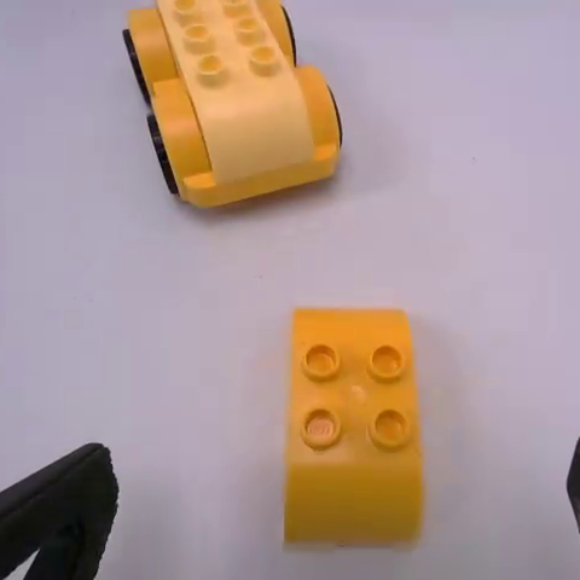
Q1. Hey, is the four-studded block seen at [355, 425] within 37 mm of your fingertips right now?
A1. yes

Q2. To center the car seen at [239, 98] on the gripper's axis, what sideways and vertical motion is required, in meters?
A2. left 0.029 m, up 0.064 m

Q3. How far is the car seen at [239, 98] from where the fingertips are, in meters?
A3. 0.106 m

